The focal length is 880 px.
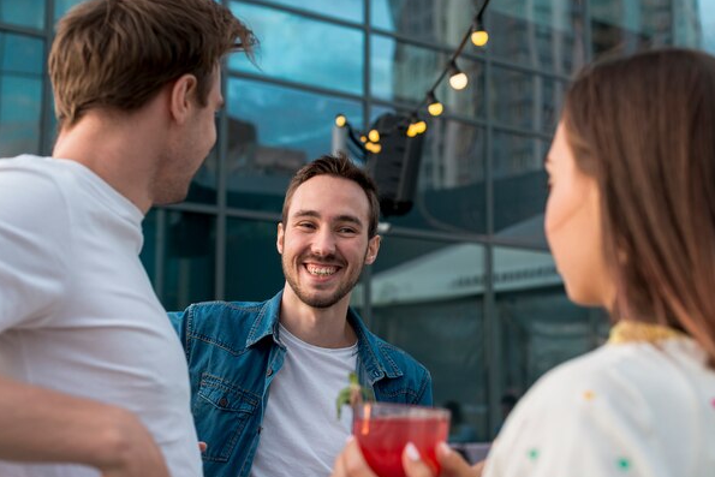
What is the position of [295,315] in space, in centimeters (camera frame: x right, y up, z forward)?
(-22, -27, 303)

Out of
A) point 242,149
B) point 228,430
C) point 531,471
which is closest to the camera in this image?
point 531,471

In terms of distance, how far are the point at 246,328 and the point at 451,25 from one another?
290 inches

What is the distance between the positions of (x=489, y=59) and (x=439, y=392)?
3759mm

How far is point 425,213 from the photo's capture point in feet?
30.3

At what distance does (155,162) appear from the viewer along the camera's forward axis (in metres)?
1.47

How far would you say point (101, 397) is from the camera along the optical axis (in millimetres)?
1286

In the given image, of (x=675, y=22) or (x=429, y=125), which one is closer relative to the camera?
(x=429, y=125)

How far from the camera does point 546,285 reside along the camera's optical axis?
10.0m

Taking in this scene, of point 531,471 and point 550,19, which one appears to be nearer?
point 531,471

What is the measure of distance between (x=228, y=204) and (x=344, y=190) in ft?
16.7

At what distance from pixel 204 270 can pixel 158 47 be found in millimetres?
6671

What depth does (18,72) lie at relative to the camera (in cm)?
738

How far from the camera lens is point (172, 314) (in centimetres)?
297

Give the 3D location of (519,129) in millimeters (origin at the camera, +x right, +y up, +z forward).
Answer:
(1863, 1256, 10082)

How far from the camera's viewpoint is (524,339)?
9806mm

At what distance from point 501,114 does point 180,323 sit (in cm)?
763

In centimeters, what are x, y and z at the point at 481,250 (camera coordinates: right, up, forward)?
(136, -13, 964)

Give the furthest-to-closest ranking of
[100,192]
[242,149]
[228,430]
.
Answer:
[242,149], [228,430], [100,192]

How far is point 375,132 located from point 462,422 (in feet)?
11.1

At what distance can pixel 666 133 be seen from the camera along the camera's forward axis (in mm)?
1085

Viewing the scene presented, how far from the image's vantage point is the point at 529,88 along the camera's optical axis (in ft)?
33.6

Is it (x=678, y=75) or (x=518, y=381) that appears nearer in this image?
(x=678, y=75)
